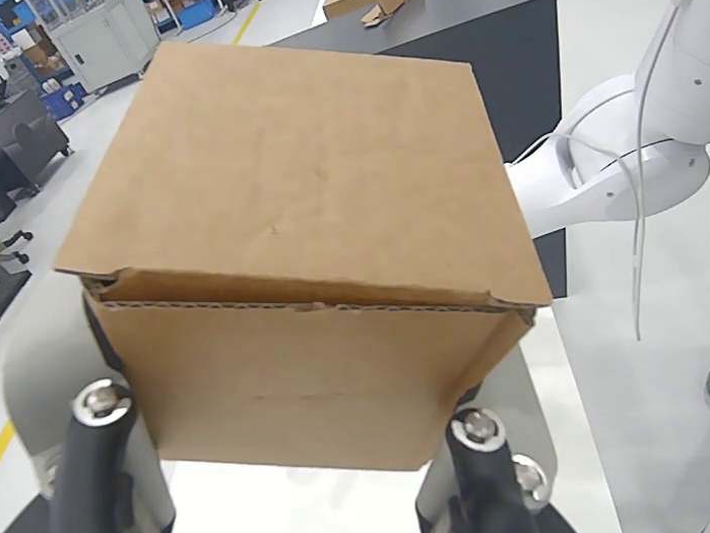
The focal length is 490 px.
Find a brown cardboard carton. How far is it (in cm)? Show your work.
Location: (304, 256)
Edge pixels: (63, 244), (541, 271)
Span in the image = √((541 - 63)² + (271 - 244)²) = 479 px
True span ≈ 8.2 cm
Depth = focal length × true span / span in the image = 490 × 8.2 / 479 = 8.4 cm
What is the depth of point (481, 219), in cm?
9.0
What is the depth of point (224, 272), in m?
0.079
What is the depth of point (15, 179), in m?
4.207
